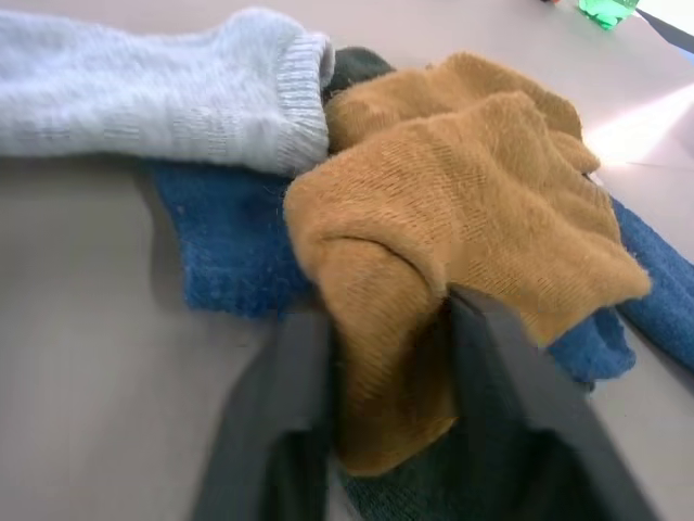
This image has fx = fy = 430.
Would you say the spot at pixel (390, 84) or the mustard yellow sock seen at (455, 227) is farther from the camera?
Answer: The spot at pixel (390, 84)
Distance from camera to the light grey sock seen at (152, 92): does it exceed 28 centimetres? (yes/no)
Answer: No
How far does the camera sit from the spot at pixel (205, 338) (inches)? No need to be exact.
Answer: 4 inches
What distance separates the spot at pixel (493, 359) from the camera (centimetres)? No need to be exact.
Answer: 7 centimetres
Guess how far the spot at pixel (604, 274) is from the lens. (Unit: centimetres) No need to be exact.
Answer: 13 centimetres
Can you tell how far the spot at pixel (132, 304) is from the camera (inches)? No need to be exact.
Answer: 4 inches
